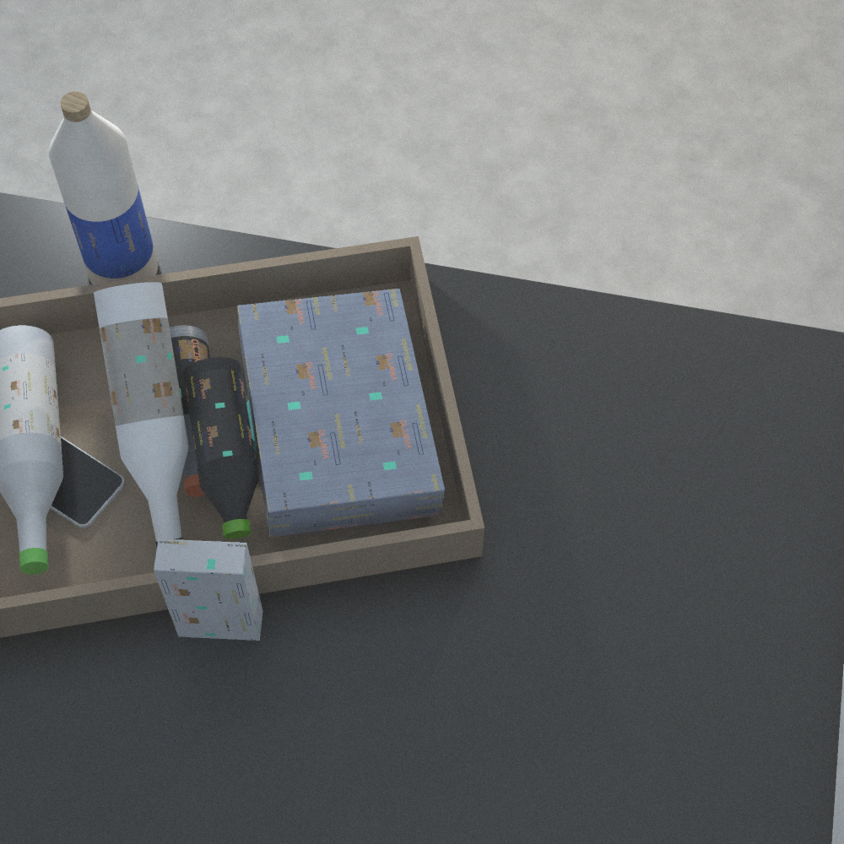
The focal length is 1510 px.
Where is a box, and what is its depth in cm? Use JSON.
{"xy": [209, 588], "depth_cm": 153.8}
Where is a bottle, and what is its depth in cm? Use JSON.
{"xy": [222, 440], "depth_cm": 165.3}
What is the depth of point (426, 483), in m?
1.660
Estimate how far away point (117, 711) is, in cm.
162.1
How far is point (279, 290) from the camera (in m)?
1.863
